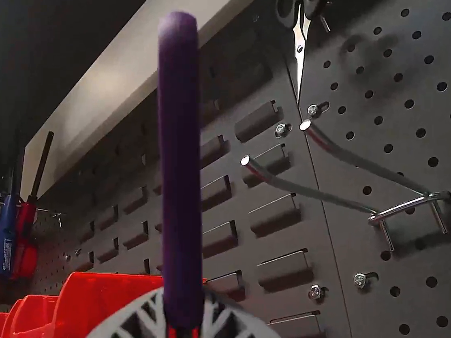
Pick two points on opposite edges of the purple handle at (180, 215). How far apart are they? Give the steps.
Physical size ≈ 8.6 cm
Edges: (177, 11), (182, 330)
Apparent size = √((182 - 177)² + (330 - 11)²) = 319 px
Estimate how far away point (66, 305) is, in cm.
28.3
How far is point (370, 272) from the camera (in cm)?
27.3
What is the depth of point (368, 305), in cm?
26.7
